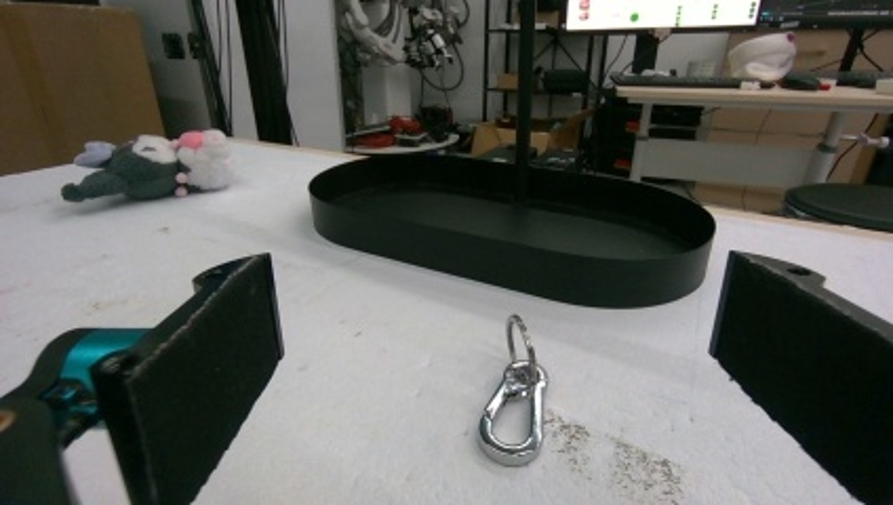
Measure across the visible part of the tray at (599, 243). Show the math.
Actual span: about 25.0 cm
Edges: (312, 201), (706, 257)
Span in the image = sqrt((706 - 312)^2 + (257 - 201)^2) = 398 px
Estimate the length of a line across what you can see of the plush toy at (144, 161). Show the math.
Actual span: about 5.6 cm
Edges: (142, 135), (147, 198)
Span in the image = sqrt((147 - 142)^2 + (198 - 135)^2) = 63 px
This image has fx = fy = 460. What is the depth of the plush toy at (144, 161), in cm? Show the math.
Distance from the camera = focal length * actual span / span in the image = 460 * 5.6 / 63 = 40.9 cm
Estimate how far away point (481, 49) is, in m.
3.285
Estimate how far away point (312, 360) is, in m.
0.209
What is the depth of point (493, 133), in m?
2.708
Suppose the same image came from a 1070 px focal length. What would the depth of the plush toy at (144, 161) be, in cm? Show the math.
Distance from the camera = focal length * actual span / span in the image = 1070 * 5.6 / 63 = 95.1 cm
